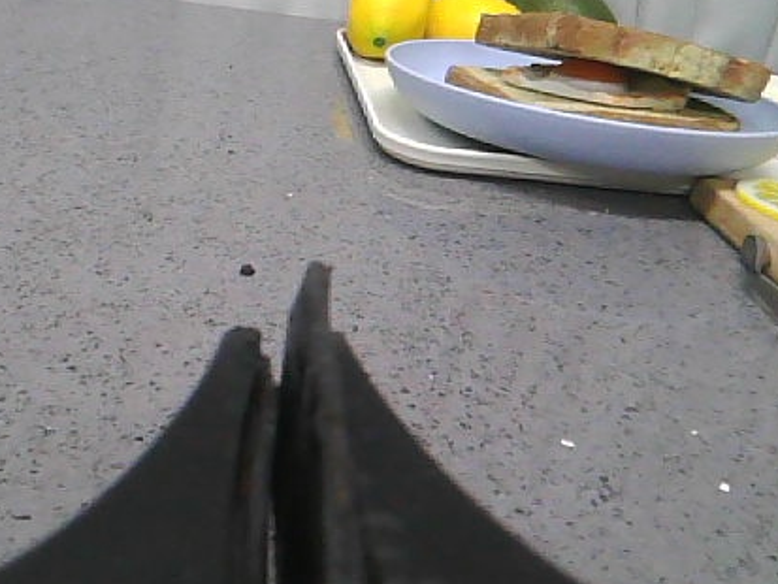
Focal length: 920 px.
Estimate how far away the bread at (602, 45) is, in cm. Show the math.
Actual size ≈ 15.6 cm
Opposite edges: (482, 19), (767, 82)
Size in pixels = √((767 − 482)² + (82 − 19)²) = 292 px
Distance from the camera = focal length × actual size ÷ size in pixels = 920 × 15.6 ÷ 292 = 49.2 cm
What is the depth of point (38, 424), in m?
0.248
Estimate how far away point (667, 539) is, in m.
0.238
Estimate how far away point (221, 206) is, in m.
0.394
